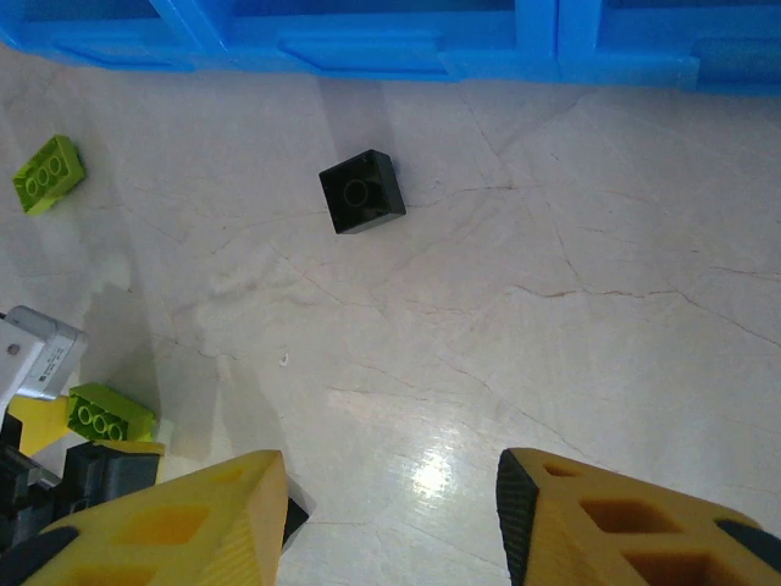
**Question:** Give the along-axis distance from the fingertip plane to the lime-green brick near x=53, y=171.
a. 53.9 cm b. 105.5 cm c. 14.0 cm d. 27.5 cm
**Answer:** d

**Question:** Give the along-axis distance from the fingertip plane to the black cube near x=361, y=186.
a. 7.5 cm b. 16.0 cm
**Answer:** b

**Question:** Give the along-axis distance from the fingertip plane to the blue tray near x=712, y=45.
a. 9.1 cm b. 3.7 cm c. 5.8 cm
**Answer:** a

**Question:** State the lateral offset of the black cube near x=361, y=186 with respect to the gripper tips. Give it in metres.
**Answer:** left by 0.013 m

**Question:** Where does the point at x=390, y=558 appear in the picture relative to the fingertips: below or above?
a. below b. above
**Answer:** a

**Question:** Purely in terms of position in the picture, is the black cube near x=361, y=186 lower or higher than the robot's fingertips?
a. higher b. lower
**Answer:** a

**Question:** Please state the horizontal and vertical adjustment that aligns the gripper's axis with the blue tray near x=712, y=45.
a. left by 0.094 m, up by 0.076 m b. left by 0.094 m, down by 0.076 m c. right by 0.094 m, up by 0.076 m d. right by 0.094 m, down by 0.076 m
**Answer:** c

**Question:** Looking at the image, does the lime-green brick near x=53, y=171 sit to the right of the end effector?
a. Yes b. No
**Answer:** b

